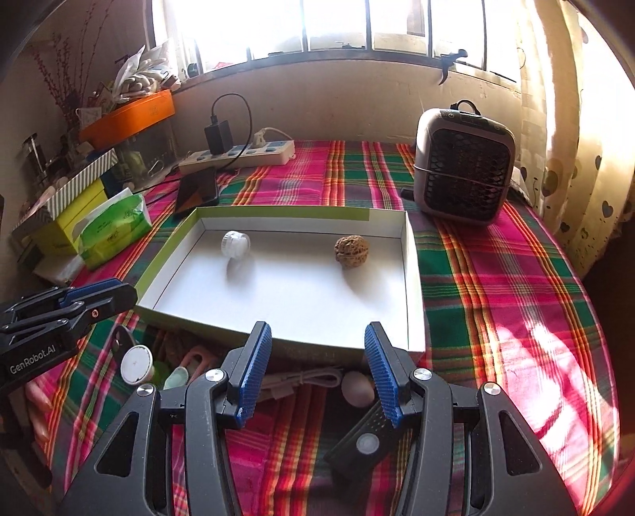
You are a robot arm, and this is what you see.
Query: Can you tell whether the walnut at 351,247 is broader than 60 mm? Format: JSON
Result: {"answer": false}
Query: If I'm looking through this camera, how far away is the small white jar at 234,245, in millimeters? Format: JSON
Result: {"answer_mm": 229}
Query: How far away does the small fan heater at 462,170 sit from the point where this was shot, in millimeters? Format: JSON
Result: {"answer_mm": 213}
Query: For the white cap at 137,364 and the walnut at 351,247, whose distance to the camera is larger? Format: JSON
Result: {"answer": "walnut"}
